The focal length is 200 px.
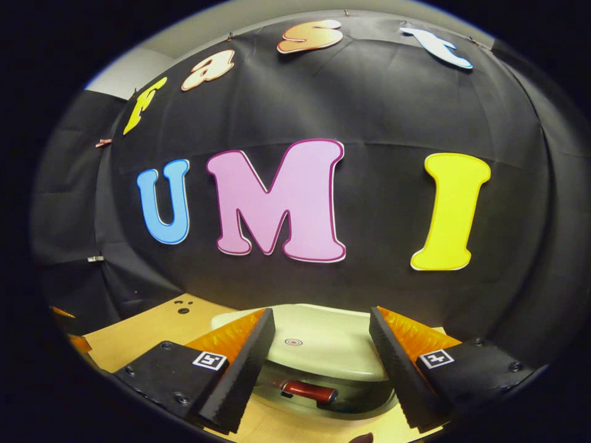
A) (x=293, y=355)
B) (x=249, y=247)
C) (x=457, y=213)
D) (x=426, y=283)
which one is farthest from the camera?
(x=249, y=247)

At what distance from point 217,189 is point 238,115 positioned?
22.6cm

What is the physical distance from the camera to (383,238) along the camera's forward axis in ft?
1.238

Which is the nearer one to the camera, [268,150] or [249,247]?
[268,150]

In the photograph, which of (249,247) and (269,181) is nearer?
(269,181)

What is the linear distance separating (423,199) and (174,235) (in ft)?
2.325

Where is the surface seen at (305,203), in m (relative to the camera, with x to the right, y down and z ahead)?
(0.020, -0.042, 0.413)

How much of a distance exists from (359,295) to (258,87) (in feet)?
2.194

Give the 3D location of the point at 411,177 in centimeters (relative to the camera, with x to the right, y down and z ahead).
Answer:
(22.0, -9.9, 32.3)

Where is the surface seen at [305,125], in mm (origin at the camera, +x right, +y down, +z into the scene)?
(14, -233, 375)

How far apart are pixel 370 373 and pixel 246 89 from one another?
0.634 meters

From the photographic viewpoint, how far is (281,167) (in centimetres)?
41.3

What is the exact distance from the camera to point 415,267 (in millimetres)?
367

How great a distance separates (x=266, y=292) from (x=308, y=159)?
429 mm

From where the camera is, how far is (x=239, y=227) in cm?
49.5

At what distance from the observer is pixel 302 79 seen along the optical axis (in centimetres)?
35.2

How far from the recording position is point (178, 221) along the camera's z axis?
1.799ft

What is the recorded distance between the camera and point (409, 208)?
341 millimetres

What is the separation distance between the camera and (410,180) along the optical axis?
32.5 cm

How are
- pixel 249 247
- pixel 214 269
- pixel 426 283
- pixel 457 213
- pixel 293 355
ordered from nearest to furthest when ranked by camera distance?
pixel 293 355, pixel 457 213, pixel 426 283, pixel 249 247, pixel 214 269

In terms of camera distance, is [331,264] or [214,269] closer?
[331,264]

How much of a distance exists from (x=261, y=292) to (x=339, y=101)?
0.603m

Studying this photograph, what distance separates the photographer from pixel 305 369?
96 mm
